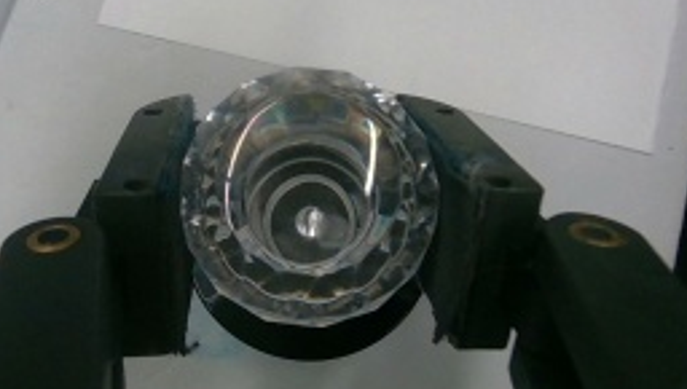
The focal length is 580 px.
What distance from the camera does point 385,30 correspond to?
155 mm

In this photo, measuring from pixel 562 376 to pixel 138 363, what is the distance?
0.10 m

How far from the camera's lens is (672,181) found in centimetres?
15.1

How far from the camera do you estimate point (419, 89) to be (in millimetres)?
152

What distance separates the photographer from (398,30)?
15.5cm

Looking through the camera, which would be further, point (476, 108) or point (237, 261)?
point (476, 108)

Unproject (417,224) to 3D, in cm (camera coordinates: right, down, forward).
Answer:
(1.1, 0.5, 9.5)

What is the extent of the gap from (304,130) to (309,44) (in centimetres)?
6.2

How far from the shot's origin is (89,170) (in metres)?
0.14

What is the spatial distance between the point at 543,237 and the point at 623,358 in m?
0.02

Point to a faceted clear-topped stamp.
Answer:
(309, 213)

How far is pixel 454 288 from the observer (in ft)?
0.30

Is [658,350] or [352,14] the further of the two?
[352,14]

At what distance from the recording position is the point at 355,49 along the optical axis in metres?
0.15

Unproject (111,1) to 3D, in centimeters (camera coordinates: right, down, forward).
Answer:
(-6.4, -5.4, 15.2)

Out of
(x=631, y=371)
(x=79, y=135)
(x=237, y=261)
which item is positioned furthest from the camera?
(x=79, y=135)

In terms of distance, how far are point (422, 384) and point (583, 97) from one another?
81 millimetres

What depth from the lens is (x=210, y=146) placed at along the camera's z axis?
0.10 meters
